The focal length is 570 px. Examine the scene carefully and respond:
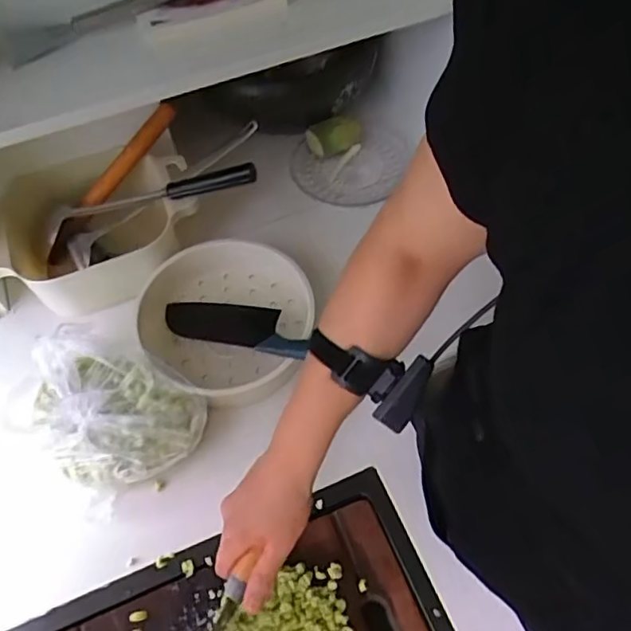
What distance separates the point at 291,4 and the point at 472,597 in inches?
27.74

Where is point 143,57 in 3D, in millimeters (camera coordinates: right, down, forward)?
(-192, -286, 627)

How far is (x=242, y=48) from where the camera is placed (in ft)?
2.161

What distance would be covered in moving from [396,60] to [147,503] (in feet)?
2.380

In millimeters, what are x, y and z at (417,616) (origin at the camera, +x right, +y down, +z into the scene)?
(101, 298, 561)

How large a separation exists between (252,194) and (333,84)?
0.217 m

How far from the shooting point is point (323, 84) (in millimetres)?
874

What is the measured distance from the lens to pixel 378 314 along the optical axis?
46.8 centimetres

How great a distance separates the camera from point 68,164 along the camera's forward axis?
2.661ft

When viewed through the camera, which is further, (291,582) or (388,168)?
(388,168)

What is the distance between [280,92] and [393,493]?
0.588 m

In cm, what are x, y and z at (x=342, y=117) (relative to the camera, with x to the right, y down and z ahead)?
(4.5, -32.1, 91.5)

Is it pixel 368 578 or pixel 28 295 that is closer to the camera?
pixel 368 578

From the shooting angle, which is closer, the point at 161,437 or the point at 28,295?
the point at 161,437

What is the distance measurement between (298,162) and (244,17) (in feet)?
0.913

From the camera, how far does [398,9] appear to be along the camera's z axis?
67.4cm

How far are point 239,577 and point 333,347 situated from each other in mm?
221

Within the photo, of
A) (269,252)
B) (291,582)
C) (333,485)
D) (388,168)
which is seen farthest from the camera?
(388,168)

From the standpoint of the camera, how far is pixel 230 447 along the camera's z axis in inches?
26.44

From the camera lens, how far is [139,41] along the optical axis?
64.8cm

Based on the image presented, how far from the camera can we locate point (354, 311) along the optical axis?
18.33 inches

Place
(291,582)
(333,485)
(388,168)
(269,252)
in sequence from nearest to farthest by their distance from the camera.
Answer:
(291,582), (333,485), (269,252), (388,168)

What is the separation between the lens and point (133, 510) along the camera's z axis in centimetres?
62.2
